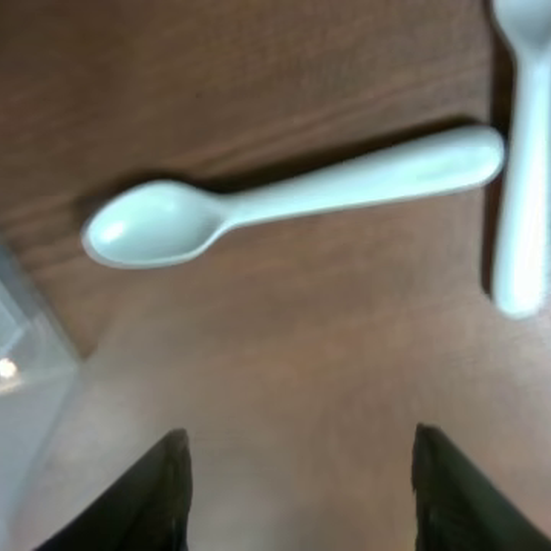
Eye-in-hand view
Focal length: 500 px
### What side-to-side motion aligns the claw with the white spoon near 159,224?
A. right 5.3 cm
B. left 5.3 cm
B

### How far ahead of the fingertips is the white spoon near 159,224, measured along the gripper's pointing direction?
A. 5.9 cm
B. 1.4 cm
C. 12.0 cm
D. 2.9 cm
C

